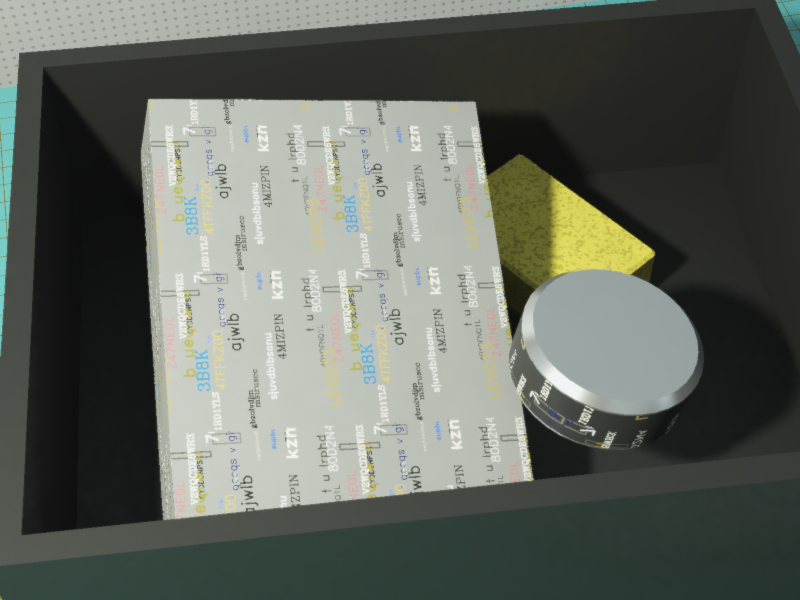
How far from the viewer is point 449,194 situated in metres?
0.700

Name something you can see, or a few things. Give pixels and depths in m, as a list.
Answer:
- can [605,358]: 0.640 m

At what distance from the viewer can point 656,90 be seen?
0.806 m

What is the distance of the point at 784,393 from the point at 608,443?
15.5cm

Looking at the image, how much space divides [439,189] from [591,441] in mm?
146

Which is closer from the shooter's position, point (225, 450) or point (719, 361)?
point (225, 450)

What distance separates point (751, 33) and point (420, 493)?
34.8 centimetres

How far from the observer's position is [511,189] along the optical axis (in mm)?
792

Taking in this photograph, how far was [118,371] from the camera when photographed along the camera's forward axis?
30.00 inches

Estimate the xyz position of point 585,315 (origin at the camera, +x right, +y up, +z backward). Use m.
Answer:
(0.084, -0.007, -0.655)

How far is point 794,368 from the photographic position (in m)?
0.761

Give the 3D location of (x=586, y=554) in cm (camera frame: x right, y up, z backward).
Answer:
(7.9, -10.8, -61.1)

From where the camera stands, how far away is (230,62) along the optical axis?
2.467 feet

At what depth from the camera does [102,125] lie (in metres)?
0.775

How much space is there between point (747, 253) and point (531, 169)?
13.2cm

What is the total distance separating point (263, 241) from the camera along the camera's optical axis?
66.8 cm

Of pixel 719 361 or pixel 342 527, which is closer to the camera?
pixel 342 527

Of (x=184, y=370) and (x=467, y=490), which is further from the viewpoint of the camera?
(x=184, y=370)
